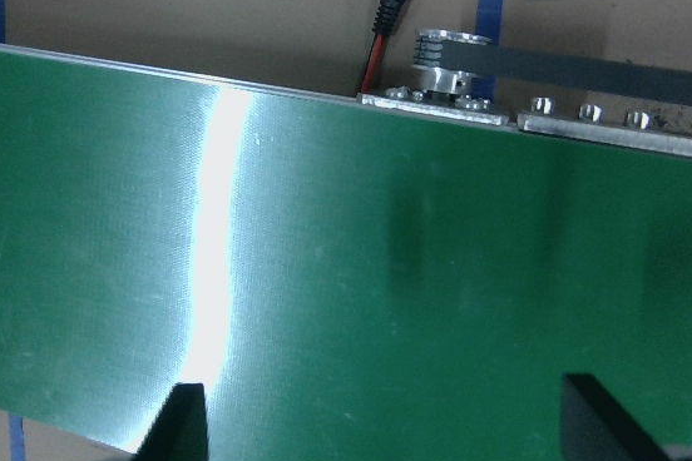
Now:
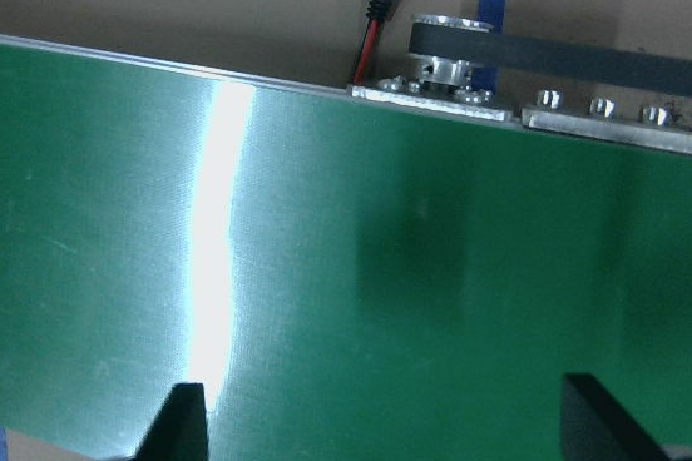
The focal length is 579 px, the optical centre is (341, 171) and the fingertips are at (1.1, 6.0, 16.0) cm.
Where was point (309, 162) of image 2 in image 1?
[315, 164]
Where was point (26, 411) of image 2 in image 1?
[37, 399]
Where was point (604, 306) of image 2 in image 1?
[602, 293]
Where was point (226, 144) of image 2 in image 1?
[235, 147]
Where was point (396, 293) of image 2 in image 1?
[399, 287]
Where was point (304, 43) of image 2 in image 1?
[313, 55]
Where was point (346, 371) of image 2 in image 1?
[346, 366]
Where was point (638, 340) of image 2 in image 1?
[637, 323]
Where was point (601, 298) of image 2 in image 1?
[598, 287]
